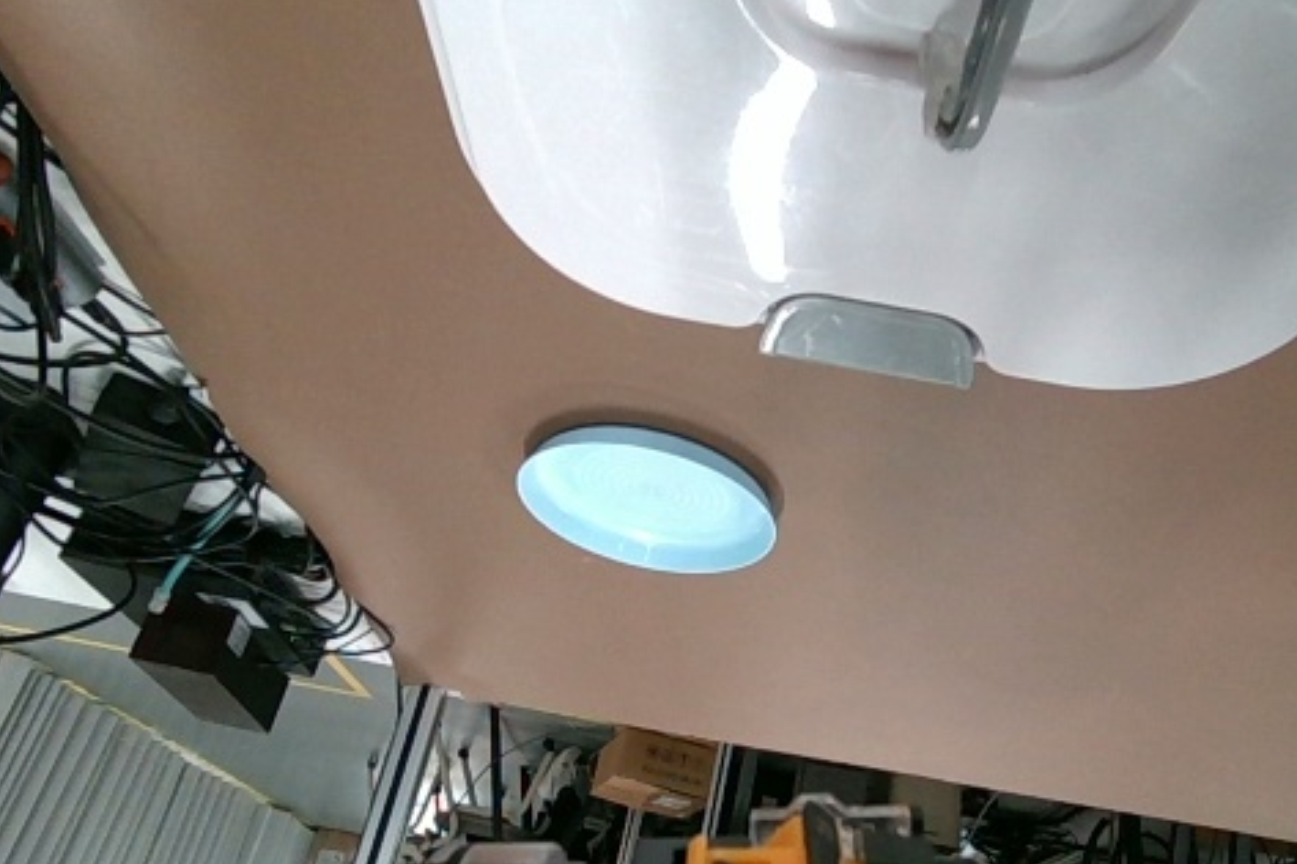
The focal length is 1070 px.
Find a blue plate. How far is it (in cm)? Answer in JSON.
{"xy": [651, 497], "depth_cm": 75.4}
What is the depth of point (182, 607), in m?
1.054
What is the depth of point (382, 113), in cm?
47.9
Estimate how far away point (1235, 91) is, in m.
0.225
